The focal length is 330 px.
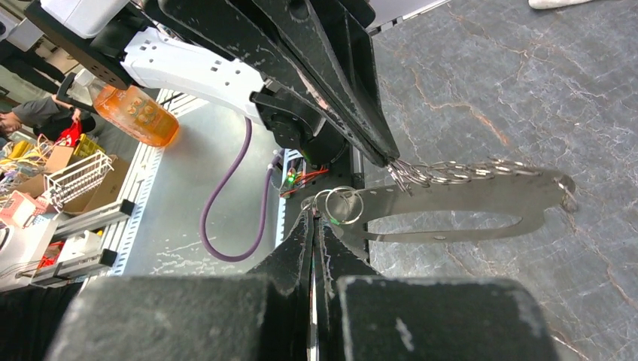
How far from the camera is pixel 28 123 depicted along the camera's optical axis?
10.325ft

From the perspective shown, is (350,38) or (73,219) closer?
(350,38)

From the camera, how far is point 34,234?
0.73 meters

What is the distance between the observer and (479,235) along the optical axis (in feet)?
1.03

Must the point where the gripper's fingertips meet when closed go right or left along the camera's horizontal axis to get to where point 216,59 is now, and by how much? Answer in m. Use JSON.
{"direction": "left", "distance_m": 0.117}

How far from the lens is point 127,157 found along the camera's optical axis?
2726mm

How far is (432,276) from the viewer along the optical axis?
1.056ft

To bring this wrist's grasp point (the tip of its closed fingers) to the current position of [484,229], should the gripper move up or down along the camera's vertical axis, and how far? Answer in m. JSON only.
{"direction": "down", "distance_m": 0.029}

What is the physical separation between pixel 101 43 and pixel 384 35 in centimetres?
41.3

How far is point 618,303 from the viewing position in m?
0.25

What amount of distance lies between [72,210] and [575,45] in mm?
2903

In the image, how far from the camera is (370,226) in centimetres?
38.4

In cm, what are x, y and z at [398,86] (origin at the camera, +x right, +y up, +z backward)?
(11.7, 13.8, -47.1)

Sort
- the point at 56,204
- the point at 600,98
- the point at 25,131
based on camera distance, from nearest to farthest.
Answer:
the point at 600,98
the point at 56,204
the point at 25,131

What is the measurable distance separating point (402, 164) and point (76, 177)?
2.86 m

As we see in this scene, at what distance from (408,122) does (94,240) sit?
26.25 inches

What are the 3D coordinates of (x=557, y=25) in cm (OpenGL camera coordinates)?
(28.9, 18.8, -38.8)

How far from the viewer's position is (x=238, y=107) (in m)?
0.38

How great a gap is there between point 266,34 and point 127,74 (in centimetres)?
36.9

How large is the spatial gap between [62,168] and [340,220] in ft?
9.52

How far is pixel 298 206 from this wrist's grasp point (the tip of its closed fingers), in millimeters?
301

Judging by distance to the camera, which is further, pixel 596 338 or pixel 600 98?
pixel 600 98

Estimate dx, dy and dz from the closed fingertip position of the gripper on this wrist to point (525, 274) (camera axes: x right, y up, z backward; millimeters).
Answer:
(185, -65, -134)

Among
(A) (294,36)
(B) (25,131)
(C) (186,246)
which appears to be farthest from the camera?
(B) (25,131)

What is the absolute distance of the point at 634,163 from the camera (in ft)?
0.93

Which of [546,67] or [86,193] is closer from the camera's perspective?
[546,67]

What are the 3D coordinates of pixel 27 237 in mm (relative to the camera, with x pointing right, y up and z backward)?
(-656, -126, -729)
